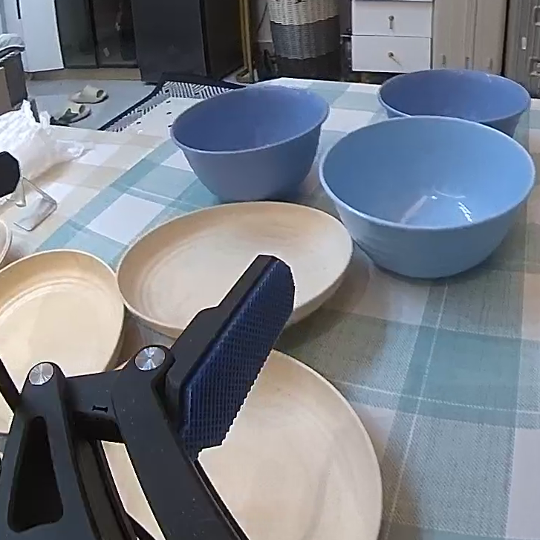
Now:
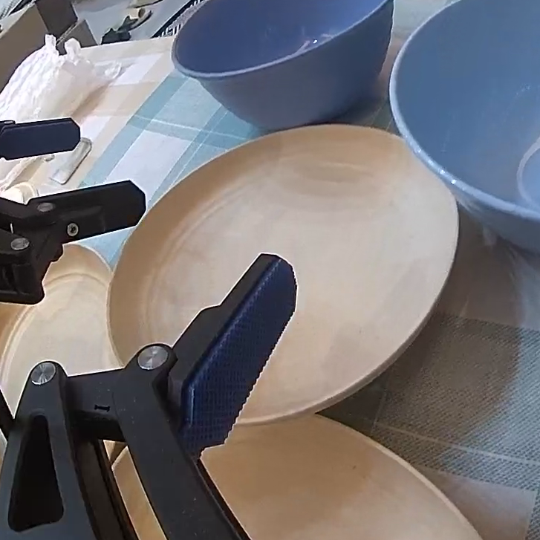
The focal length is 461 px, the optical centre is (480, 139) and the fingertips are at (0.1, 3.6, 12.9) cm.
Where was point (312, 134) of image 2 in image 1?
[260, 206]
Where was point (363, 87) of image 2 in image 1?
[295, 183]
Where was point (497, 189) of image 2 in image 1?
[393, 222]
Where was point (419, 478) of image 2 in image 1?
[326, 385]
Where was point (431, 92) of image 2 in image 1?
[348, 177]
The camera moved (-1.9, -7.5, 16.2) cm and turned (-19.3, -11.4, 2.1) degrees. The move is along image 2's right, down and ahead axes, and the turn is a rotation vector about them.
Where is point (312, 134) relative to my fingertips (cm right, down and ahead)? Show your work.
In image 1: (260, 206)
Lens distortion: too large to triangulate
Depth by eye ≈ 30.4 cm
Right of the camera ≈ -11.6 cm
Down from the camera ≈ -0.3 cm
From the fingertips = (right, down, depth) - fingertips = (-11.6, -0.3, 30.4) - (0.1, 3.6, 12.9) = (-11.7, -3.9, 17.5) cm
Between the fingers? no
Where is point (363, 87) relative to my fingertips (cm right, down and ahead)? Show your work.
In image 1: (295, 183)
Lens distortion: too large to triangulate
Depth by eye ≈ 31.6 cm
Right of the camera ≈ -8.2 cm
Down from the camera ≈ -3.6 cm
From the fingertips = (right, down, depth) - fingertips = (-8.2, -3.6, 31.6) - (0.1, 3.6, 12.9) = (-8.3, -7.2, 18.7) cm
Between the fingers? no
